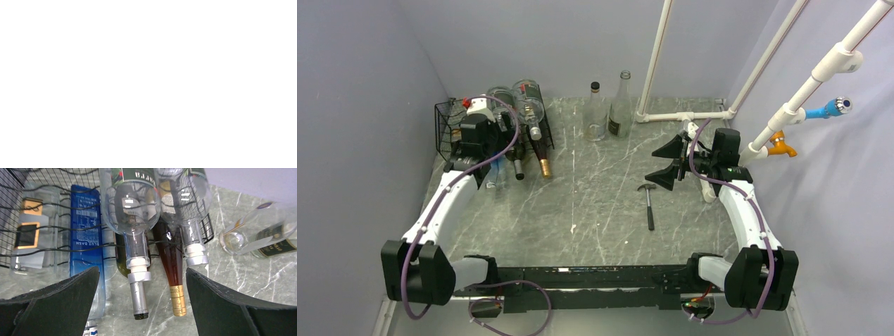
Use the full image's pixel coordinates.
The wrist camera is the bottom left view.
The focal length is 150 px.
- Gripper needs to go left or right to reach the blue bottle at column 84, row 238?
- Left
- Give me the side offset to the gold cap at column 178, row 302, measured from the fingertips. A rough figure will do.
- Right 70 mm
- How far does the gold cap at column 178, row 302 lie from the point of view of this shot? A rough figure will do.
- 316 mm
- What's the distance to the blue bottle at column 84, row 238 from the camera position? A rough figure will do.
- 291 mm
